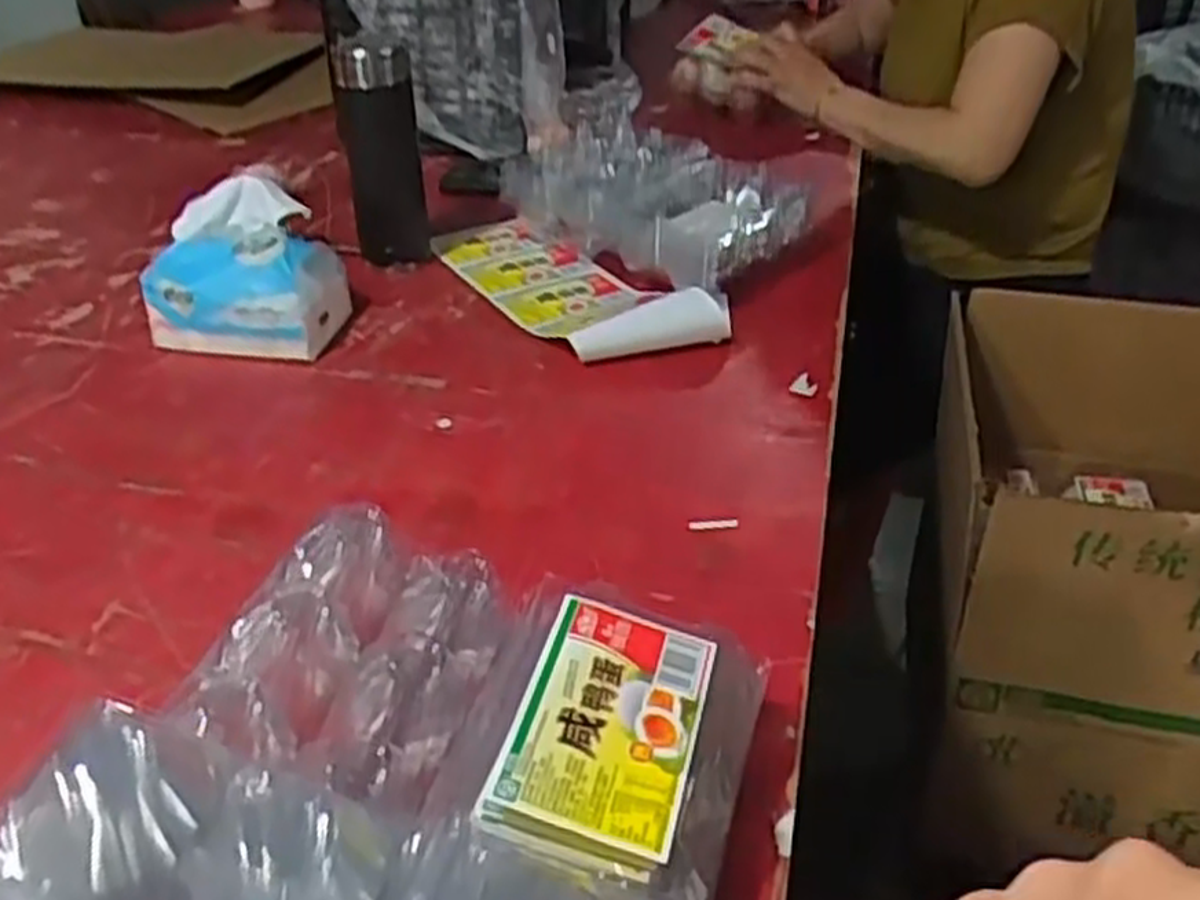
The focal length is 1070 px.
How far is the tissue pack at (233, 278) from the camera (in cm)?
82.0
